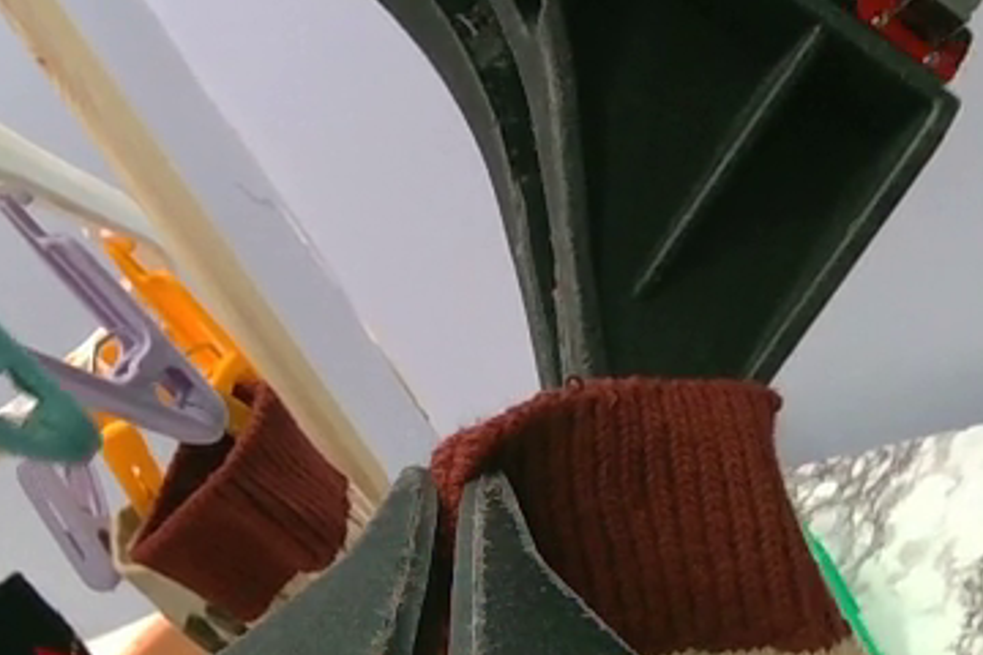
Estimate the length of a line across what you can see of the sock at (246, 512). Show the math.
True size: about 5.0 cm
Edge pixels: (172, 581), (315, 450)
Size in the image = sqrt((315 - 172)^2 + (581 - 450)^2) = 194 px
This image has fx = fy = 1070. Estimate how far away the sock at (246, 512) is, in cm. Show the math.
Depth = focal length * true size / size in the image = 1070 * 5.0 / 194 = 27.6 cm
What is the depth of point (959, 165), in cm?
73.6
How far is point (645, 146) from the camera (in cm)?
16.8
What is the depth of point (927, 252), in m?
0.778
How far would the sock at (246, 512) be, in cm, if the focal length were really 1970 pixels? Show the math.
Depth = focal length * true size / size in the image = 1970 * 5.0 / 194 = 50.8 cm
